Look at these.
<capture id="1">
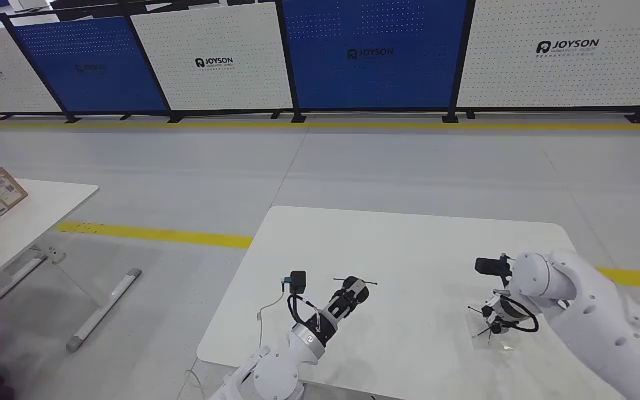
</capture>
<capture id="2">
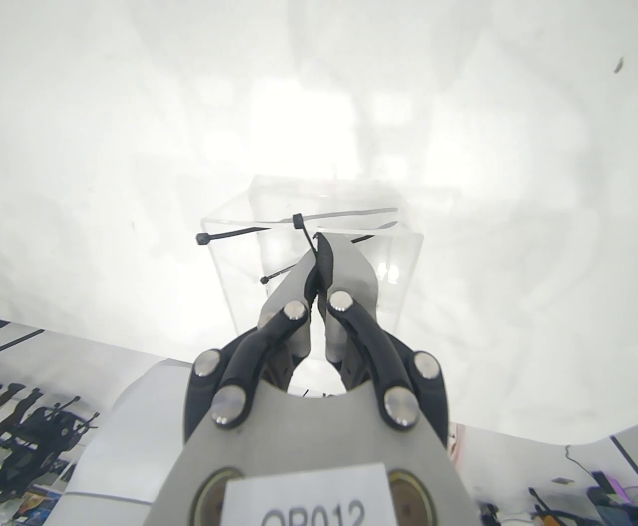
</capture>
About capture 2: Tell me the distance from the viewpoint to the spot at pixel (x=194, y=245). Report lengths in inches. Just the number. 6.2
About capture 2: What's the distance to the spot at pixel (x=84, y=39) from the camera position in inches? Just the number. 4.0
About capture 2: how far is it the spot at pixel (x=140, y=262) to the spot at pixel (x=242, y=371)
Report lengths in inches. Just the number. 6.7
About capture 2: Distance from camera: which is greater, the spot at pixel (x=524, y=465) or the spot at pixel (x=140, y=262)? spot at pixel (x=524, y=465)
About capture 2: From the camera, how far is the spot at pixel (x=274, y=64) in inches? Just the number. 3.8
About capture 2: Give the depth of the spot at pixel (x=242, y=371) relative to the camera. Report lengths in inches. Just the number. 2.5
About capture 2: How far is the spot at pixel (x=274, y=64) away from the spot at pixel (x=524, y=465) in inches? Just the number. 105.2
